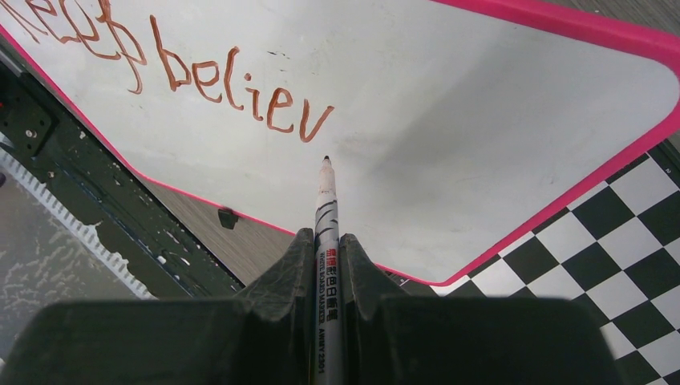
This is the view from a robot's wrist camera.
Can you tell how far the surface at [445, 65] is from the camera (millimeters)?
~129 millimeters

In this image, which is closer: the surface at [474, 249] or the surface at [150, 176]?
the surface at [474, 249]

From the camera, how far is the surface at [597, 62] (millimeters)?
~108 millimeters

